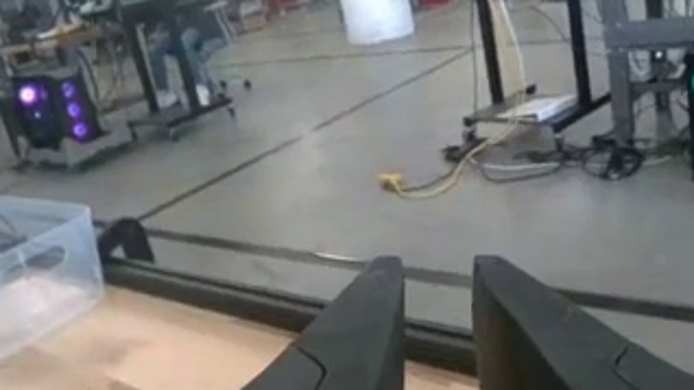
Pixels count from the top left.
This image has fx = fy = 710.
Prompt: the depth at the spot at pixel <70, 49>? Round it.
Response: 430 cm.

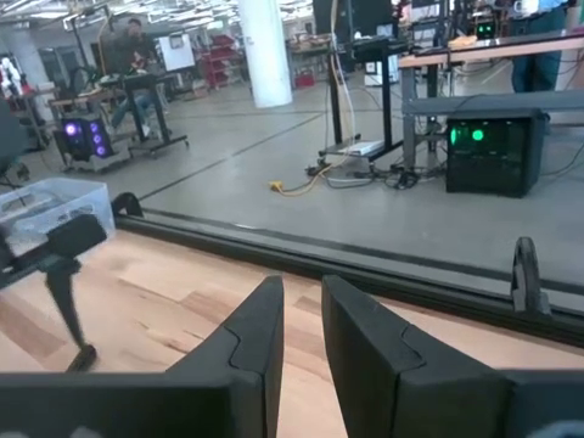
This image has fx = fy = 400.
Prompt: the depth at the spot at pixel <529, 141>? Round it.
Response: 237 cm.

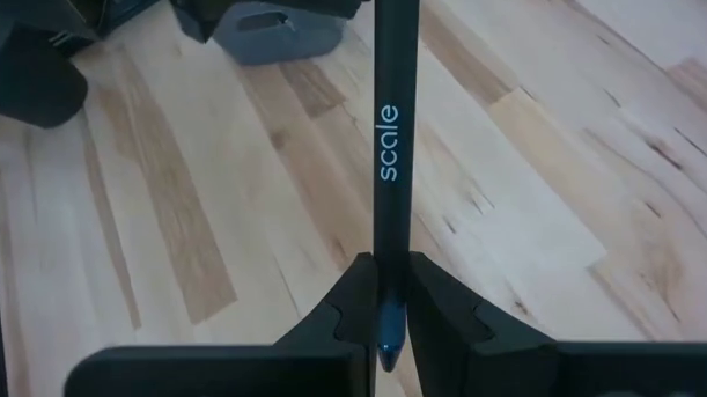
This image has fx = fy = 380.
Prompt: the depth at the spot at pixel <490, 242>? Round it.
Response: 29 cm.

